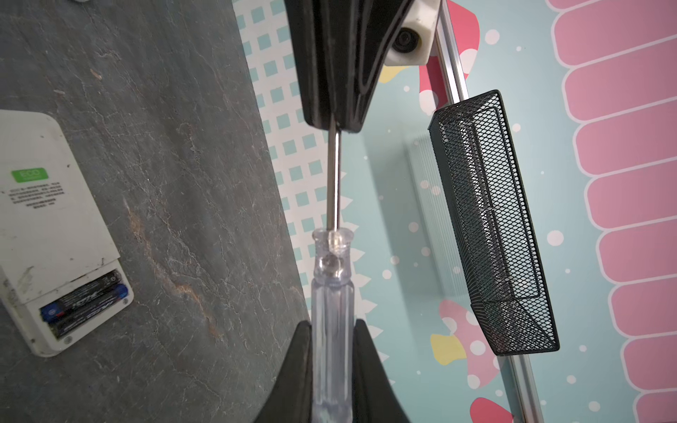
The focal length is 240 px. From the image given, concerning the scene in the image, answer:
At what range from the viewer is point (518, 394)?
51.1 cm

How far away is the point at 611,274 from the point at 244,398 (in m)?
0.718

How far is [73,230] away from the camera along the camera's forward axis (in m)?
0.160

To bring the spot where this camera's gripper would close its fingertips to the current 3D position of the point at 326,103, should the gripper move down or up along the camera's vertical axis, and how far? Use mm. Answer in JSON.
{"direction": "up", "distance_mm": 82}

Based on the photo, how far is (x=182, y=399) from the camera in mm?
220

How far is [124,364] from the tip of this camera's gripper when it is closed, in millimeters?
195

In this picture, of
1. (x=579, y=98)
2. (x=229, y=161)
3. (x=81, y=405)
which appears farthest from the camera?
(x=579, y=98)

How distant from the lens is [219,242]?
31.7 centimetres

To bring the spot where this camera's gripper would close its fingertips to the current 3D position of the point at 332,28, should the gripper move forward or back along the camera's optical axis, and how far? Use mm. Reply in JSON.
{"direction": "back", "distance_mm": 27}

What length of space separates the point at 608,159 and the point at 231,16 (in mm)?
826

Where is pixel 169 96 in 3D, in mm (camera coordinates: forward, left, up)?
(288, 199, 120)

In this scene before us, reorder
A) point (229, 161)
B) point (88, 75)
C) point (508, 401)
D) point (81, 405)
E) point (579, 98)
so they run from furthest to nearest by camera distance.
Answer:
point (508, 401), point (579, 98), point (229, 161), point (88, 75), point (81, 405)

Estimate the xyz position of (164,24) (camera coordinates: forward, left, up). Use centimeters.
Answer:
(30.7, 21.8, 21.6)

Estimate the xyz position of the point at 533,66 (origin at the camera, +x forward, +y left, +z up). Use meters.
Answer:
(0.487, -0.412, 0.260)

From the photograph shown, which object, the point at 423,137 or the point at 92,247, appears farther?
the point at 423,137

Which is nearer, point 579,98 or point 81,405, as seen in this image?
point 81,405

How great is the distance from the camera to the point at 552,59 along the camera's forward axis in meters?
0.481

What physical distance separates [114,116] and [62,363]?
0.610ft

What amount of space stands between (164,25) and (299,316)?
0.504m

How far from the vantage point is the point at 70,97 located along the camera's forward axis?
0.188 m

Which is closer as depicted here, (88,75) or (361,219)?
(88,75)

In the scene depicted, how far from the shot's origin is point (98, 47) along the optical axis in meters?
0.217

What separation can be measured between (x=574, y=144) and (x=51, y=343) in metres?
0.769

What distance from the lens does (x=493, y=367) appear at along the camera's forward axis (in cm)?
53.4

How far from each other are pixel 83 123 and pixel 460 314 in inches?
26.44

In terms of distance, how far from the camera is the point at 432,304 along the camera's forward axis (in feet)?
1.791

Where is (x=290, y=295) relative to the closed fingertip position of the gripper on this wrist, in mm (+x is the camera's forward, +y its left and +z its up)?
(384, 85, -125)
